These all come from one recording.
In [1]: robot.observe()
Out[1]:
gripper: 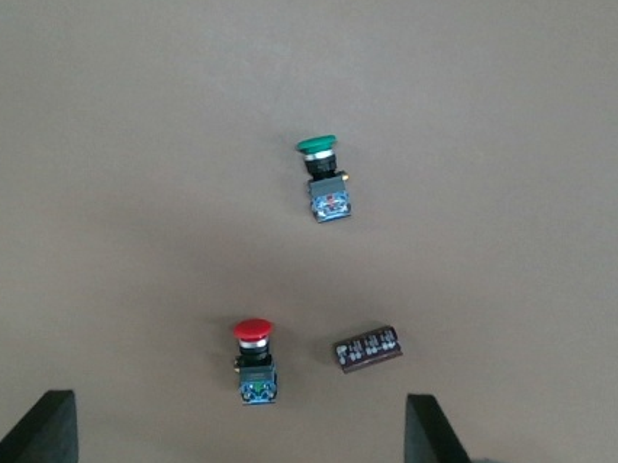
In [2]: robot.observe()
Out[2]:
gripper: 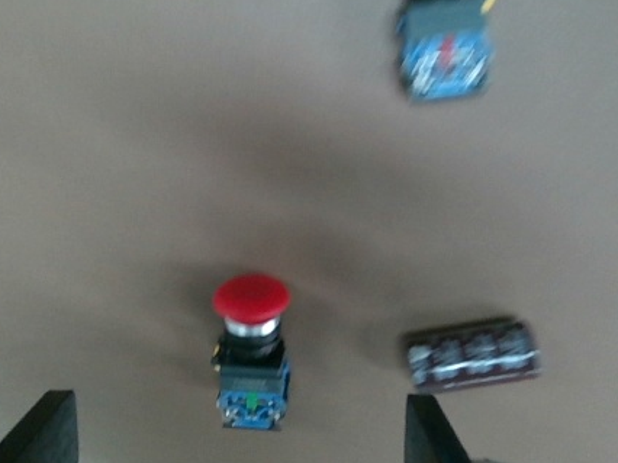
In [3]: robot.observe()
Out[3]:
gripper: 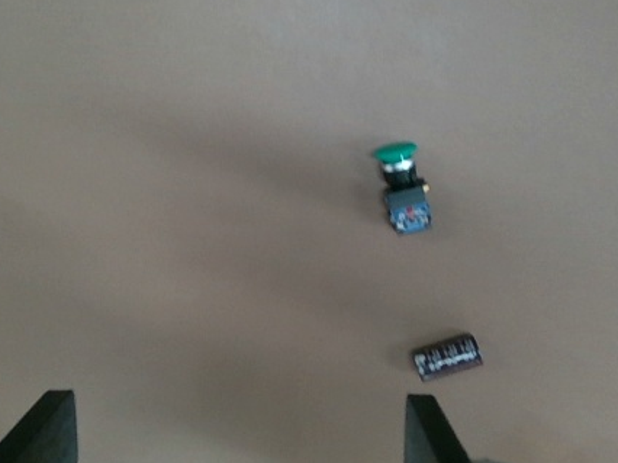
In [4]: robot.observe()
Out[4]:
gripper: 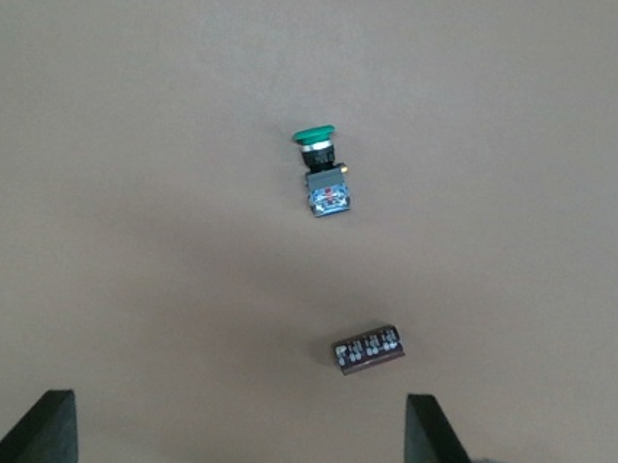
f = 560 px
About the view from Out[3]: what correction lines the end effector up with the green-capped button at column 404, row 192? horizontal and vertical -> I'd say 12 cm to the right and 3 cm up.
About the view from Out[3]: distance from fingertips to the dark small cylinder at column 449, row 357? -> Approximately 42 cm.
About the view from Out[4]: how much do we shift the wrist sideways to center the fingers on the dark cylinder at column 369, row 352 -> My estimate is 9 cm to the right.
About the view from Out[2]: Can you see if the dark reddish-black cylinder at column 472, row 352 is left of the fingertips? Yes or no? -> No
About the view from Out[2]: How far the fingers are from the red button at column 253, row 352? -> approx 12 cm
